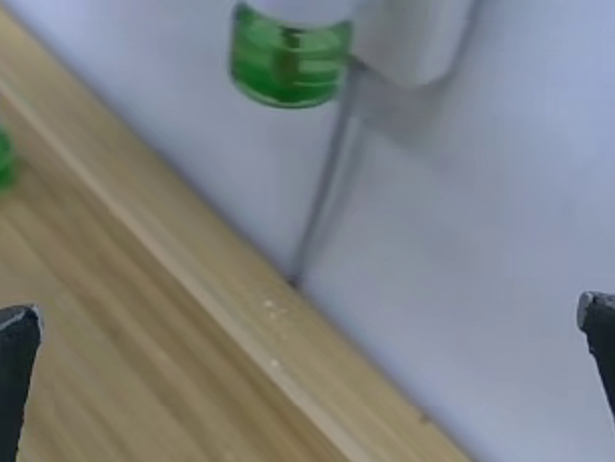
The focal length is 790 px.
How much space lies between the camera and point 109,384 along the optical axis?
1.296 ft

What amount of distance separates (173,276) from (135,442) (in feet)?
0.363

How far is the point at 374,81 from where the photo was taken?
379 millimetres

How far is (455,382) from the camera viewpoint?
0.426m

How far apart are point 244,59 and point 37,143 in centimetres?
26.6

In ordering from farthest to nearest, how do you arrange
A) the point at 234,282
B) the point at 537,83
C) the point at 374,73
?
the point at 234,282
the point at 374,73
the point at 537,83

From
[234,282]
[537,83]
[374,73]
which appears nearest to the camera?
[537,83]

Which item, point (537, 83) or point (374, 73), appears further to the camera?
point (374, 73)

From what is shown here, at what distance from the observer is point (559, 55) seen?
0.300 metres

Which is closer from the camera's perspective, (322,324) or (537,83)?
(537,83)

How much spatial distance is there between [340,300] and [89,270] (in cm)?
14.9

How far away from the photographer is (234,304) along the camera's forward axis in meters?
0.448

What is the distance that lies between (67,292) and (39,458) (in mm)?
104

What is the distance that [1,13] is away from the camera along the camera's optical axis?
24.49 inches

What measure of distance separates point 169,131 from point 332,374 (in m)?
0.217

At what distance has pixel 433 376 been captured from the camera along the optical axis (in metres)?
0.436

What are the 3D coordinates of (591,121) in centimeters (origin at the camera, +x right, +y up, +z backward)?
(10.6, 4.1, -30.2)

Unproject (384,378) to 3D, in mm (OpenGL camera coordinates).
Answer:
(41, -81, -432)

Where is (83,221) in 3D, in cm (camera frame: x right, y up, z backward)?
(-13.8, 0.5, -47.3)

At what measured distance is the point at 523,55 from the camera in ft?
1.021

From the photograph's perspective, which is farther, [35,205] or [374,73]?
[35,205]

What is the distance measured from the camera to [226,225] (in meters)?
0.492

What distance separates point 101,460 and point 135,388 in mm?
44
